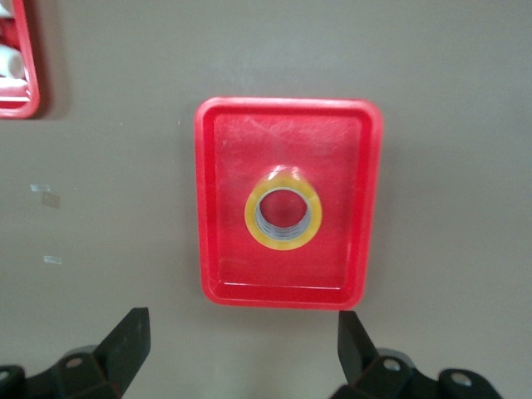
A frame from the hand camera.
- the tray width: 0.27 meters
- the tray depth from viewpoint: 0.50 meters
